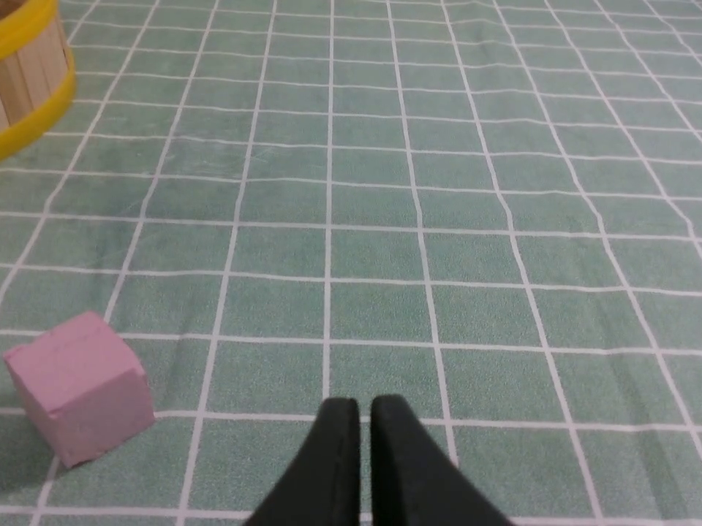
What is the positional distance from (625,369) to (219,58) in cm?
35.3

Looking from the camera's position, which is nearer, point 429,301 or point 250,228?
point 429,301

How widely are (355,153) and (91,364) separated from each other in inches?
8.83

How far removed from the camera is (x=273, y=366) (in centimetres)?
27.8

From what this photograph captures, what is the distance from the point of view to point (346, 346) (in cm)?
28.9

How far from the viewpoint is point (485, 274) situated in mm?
329

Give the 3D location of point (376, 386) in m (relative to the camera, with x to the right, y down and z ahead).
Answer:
(0.011, 0.051, 0.274)

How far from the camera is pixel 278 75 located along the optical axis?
0.474 metres

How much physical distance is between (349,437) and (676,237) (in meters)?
0.317

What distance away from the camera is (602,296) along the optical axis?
1.055 ft

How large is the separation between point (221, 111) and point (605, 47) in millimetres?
311

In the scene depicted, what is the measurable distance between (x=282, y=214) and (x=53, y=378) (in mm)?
161

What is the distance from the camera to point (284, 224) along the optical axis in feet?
1.146

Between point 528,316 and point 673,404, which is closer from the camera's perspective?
point 673,404

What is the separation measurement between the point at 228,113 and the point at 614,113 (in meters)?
0.259

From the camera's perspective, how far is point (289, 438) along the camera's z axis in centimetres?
25.2

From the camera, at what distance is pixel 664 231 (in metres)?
0.363

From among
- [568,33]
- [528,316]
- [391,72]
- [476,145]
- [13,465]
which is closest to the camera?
[13,465]

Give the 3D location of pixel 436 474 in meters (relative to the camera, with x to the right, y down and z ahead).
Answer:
(0.011, 0.028, 0.087)

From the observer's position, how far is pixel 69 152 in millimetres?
388

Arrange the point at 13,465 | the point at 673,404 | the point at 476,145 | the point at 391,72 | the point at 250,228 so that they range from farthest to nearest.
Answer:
the point at 391,72 > the point at 476,145 > the point at 250,228 > the point at 673,404 > the point at 13,465

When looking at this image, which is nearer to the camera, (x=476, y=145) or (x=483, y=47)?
(x=476, y=145)

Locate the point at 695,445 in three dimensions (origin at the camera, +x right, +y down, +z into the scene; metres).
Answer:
(0.134, 0.071, 0.261)
